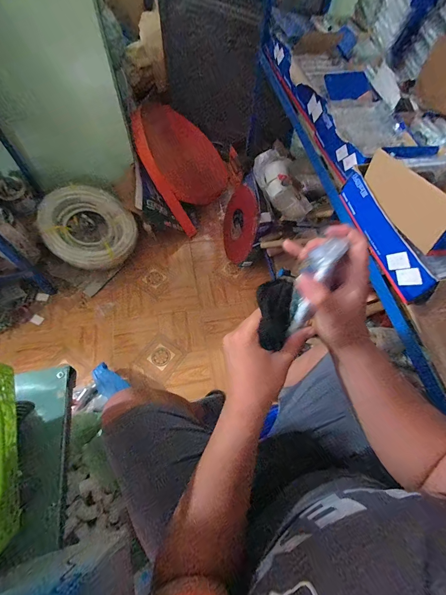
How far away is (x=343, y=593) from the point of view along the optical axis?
0.624 ft

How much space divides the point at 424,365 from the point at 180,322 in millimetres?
956

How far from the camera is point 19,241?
1.059 metres

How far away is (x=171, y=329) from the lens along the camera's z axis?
4.059 feet

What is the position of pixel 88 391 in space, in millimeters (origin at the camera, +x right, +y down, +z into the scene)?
(-510, 357, 1031)

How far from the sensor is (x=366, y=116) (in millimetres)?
656

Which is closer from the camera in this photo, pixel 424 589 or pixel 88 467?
pixel 424 589

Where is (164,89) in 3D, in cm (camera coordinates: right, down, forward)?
(-35.3, -125.6, 163.8)

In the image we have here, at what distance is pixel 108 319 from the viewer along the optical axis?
125.9 centimetres

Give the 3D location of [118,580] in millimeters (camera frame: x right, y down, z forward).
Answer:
(-110, 297, 286)

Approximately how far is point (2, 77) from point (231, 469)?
136.1cm

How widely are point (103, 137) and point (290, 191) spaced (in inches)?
32.18

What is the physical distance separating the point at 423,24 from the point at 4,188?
5.073 feet

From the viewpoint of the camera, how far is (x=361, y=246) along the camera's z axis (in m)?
0.311

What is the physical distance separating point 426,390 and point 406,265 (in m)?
0.215

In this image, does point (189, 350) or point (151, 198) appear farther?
point (151, 198)

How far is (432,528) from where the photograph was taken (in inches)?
8.60

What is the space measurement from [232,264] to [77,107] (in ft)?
2.994

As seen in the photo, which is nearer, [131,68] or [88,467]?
[88,467]

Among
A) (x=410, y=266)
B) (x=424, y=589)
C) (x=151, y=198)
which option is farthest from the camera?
(x=151, y=198)

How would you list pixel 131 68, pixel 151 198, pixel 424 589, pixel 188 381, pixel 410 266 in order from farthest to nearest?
pixel 131 68 → pixel 151 198 → pixel 188 381 → pixel 410 266 → pixel 424 589

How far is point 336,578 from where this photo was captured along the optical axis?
20.2 centimetres

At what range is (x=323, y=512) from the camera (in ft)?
0.935
